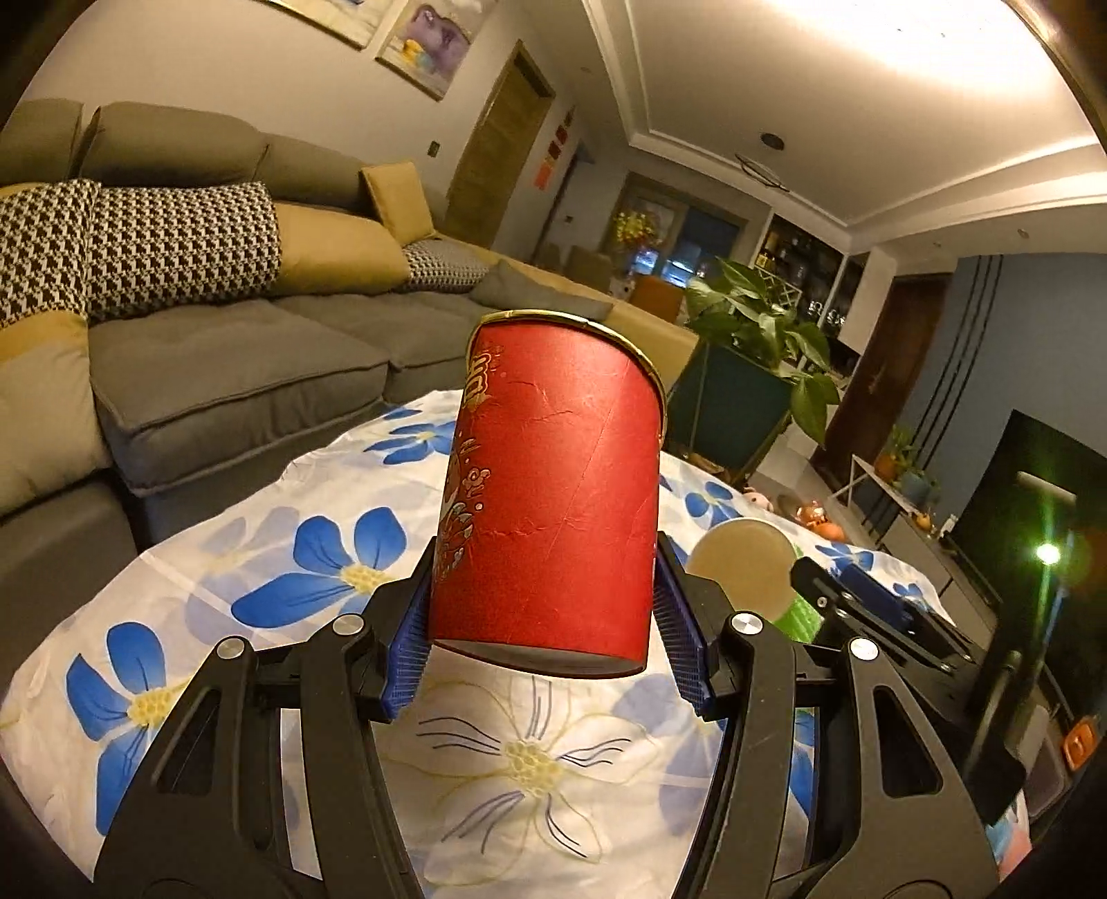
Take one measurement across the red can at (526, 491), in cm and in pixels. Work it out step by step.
Real size ≈ 5.1 cm
Edge pixels: (446, 483), (657, 504)
Size in the image = √((657 - 446)² + (504 - 483)²) = 212 px
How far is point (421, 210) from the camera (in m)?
1.602
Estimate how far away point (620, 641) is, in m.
0.080
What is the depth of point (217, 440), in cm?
45.4
